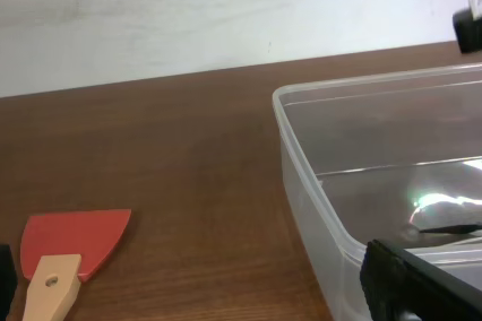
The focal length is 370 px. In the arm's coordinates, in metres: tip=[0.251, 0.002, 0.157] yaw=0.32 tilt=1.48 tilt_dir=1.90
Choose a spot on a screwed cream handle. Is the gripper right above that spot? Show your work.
Screwed cream handle: pixel (52, 289)
Where the gripper would land: below the picture
Error right in the picture ≈ -0.119 m
Error up in the picture ≈ 0.105 m
Picture right, in the arm's axes = (cos(yaw), sin(yaw)) = (cos(0.32), sin(0.32)) = (0.949, 0.315)
Picture up, in the arm's axes = (-sin(yaw), cos(yaw)) = (-0.315, 0.949)
Move = error right × picture right + error up × picture up = -0.119 × (0.949, 0.315) + 0.105 × (-0.315, 0.949) = (-0.146, 0.062) m
Target = tip + move = (0.251, 0.002) + (-0.146, 0.062) = (0.105, 0.064) m
Distance to move = √((-0.146)² + 0.062²) = 0.159 m
Lined up (within 0.02 m)? 0.159 ≥ 0.02, so no
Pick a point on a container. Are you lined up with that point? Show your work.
Container: pixel (407, 156)
Where the gripper would land: below the picture
Error right in the picture ≈ 0.196 m
Error up in the picture ≈ 0.230 m
Picture right, in the arm's axes = (cos(yaw), sin(yaw)) = (cos(0.32), sin(0.32)) = (0.949, 0.315)
Picture up, in the arm's axes = (-sin(yaw), cos(yaw)) = (-0.315, 0.949)
Move = error right × picture right + error up × picture up = 0.196 × (0.949, 0.315) + 0.230 × (-0.315, 0.949) = (0.114, 0.280) m
Target = tip + move = (0.251, 0.002) + (0.114, 0.280) = (0.365, 0.282) m
Distance to move = √(0.114² + 0.280²) = 0.302 m
Lined up (within 0.02 m)? 0.302 ≥ 0.02, so no
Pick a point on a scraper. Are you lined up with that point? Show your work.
Scraper: pixel (70, 239)
Where the gripper would land: below the picture
Error right in the picture ≈ -0.120 m
Error up in the picture ≈ 0.155 m
Picture right, in the arm's axes = (cos(yaw), sin(yaw)) = (cos(0.32), sin(0.32)) = (0.949, 0.315)
Picture up, in the arm's axes = (-sin(yaw), cos(yaw)) = (-0.315, 0.949)
Move = error right × picture right + error up × picture up = -0.120 × (0.949, 0.315) + 0.155 × (-0.315, 0.949) = (-0.163, 0.109) m
Target = tip + move = (0.251, 0.002) + (-0.163, 0.109) = (0.088, 0.111) m
Distance to move = √((-0.163)² + 0.109²) = 0.196 m
Lined up (within 0.02 m)? 0.196 ≥ 0.02, so no
